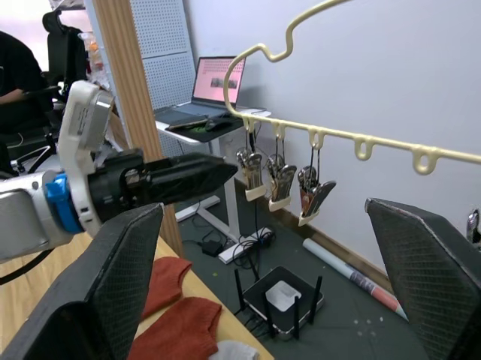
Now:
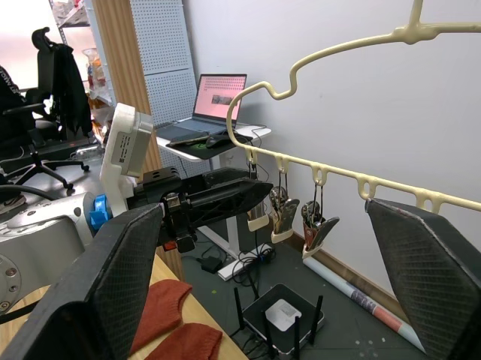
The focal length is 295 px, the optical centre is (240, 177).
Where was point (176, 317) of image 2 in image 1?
[176, 291]
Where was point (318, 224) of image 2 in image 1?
[314, 189]
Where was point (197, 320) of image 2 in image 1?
[197, 294]
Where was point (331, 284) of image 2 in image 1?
[331, 266]
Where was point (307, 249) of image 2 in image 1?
[304, 215]
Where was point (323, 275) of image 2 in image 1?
[323, 258]
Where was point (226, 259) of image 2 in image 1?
[227, 243]
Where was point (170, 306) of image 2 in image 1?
[170, 281]
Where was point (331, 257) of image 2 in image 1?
[331, 240]
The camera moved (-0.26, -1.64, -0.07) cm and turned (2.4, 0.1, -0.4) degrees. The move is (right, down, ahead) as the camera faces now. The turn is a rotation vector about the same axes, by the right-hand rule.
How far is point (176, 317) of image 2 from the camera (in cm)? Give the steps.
In image 1: (176, 291)
Lens distortion: small
Without the rotation = (176, 291) rotated by (-2.4, -0.1, 0.4) degrees = (173, 305)
Disparity in y = 305 − 317 = -12 px
Pixels from centre = 305 − 177 = 128 px
Depth = (focal length × move down − pixels from centre × move ahead) ÷ disparity = (295 × (-1.64) − 128 × (-0.07)) ÷ (-12) = (-483.8 − (-8.96)) ÷ (-12) = -474.84 ÷ (-12) = 39.6 cm
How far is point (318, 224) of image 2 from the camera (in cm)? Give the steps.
In image 1: (314, 189)
Lens distortion: small
Without the rotation = (314, 189) rotated by (-2.4, -0.1, 0.4) degrees = (314, 202)
Disparity in y = 202 − 224 = -22 px
Pixels from centre = 202 − 177 = 25 px
Depth = (focal length × move down − pixels from centre × move ahead) ÷ disparity = (295 × (-1.64) − 25 × (-0.07)) ÷ (-22) = (-483.8 − (-1.75)) ÷ (-22) = -482.05 ÷ (-22) = 21.9 cm
